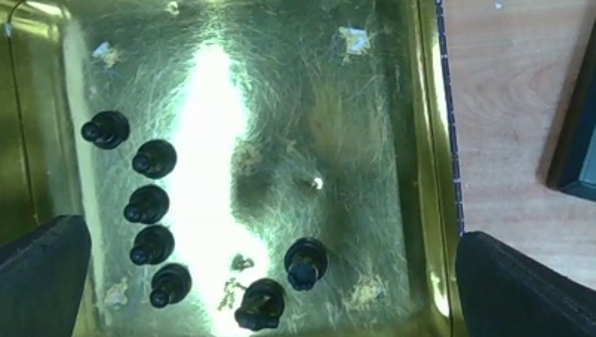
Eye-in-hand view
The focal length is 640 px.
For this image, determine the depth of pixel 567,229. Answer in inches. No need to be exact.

10 in

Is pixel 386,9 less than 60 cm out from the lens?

yes

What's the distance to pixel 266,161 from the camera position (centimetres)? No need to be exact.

26 cm

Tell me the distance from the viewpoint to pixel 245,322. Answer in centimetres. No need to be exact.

24 cm

